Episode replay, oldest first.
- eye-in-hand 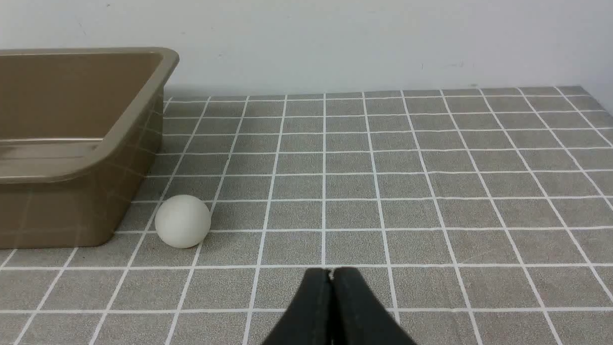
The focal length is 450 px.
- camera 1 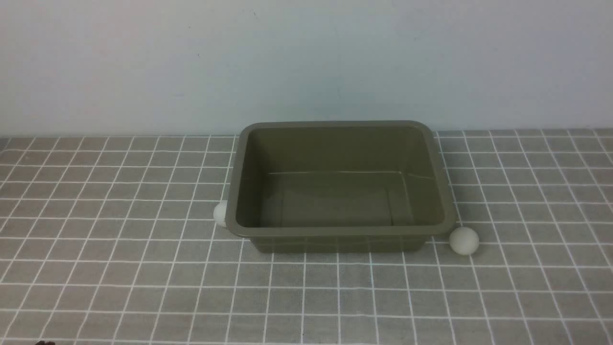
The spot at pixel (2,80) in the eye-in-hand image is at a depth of 47.6 cm.
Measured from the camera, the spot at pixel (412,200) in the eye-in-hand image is 39.5 cm away.
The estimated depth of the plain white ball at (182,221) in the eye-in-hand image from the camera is 33.5 cm.
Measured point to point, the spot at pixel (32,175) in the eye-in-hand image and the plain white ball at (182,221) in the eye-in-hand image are 9.8 cm apart.
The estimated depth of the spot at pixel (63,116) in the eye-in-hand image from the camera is 49.7 cm.
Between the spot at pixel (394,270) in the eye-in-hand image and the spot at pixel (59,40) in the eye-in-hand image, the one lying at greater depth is the spot at pixel (59,40) in the eye-in-hand image.
